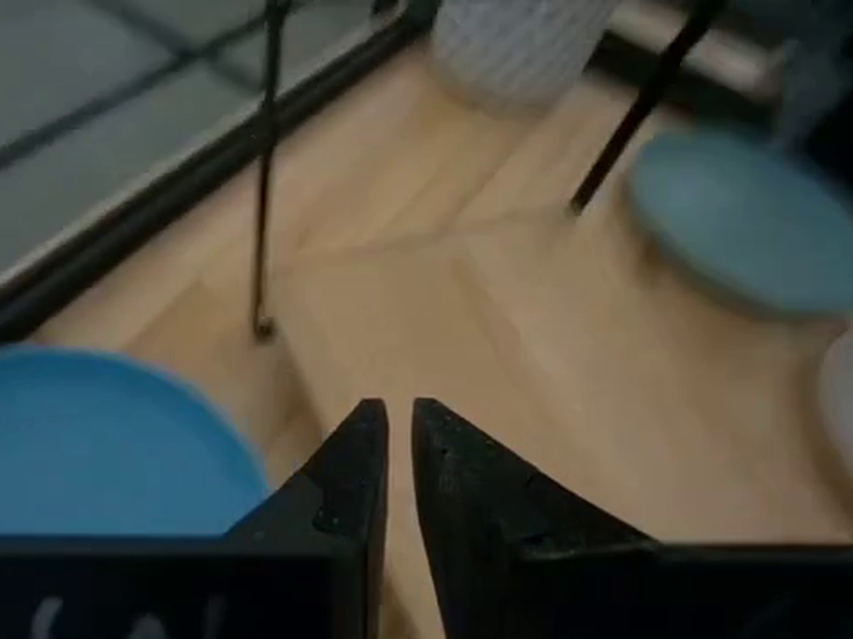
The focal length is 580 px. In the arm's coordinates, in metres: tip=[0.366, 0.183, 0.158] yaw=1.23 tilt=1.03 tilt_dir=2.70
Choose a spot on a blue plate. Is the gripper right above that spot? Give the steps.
Blue plate: pixel (11, 449)
Where the gripper would land: (321, 623)
Error right in the picture ≈ -0.136 m
Error up in the picture ≈ 0.061 m
Picture right, in the arm's axes = (cos(yaw), sin(yaw)) = (cos(1.23), sin(1.23)) = (0.334, 0.942)
Picture up, in the arm's axes = (-sin(yaw), cos(yaw)) = (-0.942, 0.334)
Move = error right × picture right + error up × picture up = -0.136 × (0.334, 0.942) + 0.061 × (-0.942, 0.334) = (-0.103, -0.108) m
New position = tip + move = (0.366, 0.183) + (-0.103, -0.108) = (0.263, 0.075) m
Distance to move = √((-0.103)² + (-0.108)²) = 0.149 m
Lined up (within 0.02 m)? 0.149 ≥ 0.02, so no
